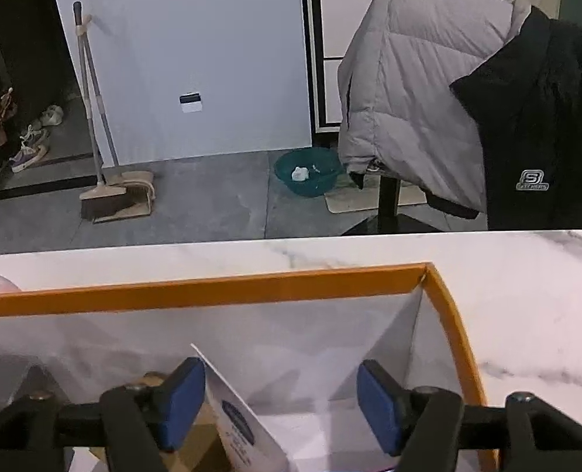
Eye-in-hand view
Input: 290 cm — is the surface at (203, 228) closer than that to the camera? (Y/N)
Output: Y.
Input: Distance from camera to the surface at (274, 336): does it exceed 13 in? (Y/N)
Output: N.
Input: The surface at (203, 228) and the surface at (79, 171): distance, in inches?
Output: About 35.9 in.
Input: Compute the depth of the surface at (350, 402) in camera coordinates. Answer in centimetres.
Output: About 25.1 cm.
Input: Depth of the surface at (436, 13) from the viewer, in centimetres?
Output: About 60.6 cm.
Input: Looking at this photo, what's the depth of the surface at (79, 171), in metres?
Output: About 2.013 m.
